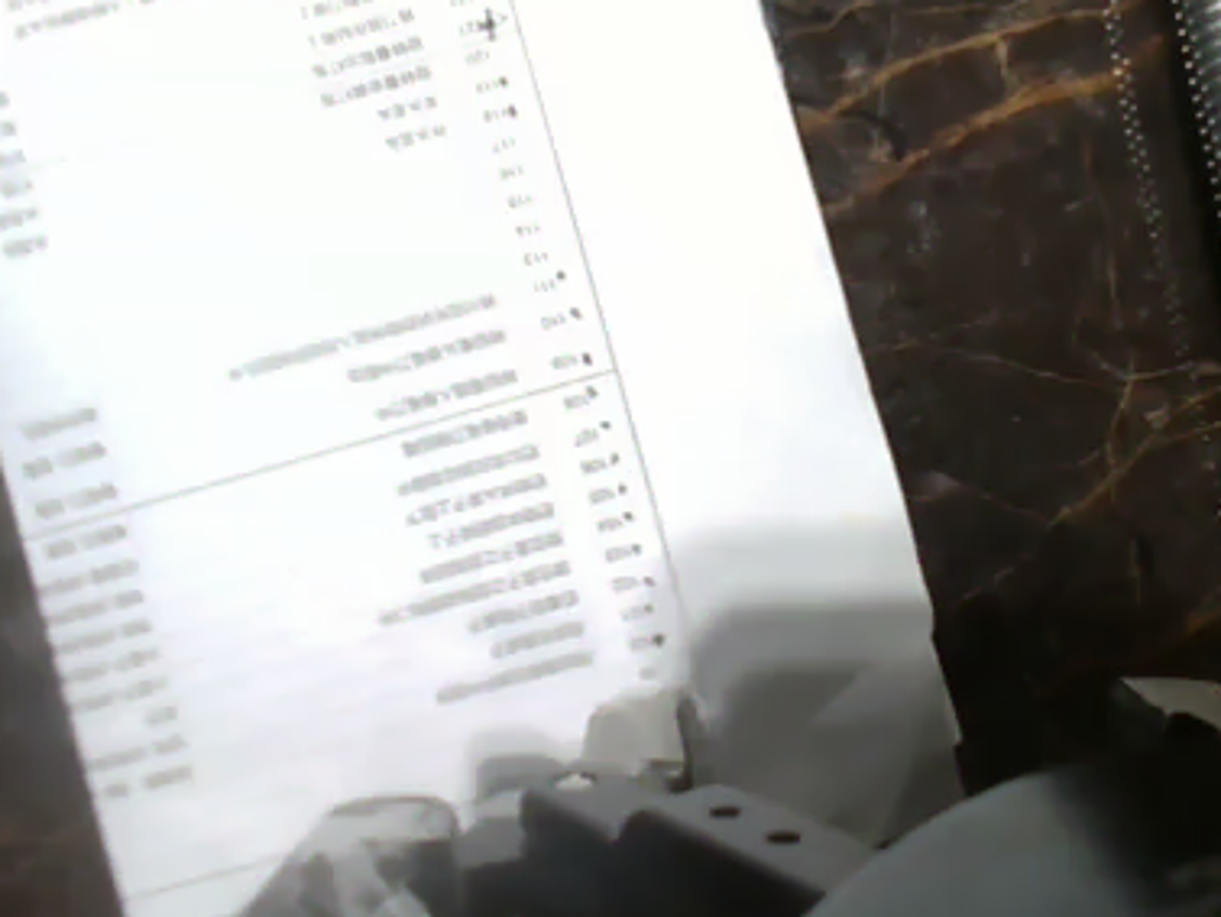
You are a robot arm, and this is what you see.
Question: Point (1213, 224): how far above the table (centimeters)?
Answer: around 0.0 centimetres

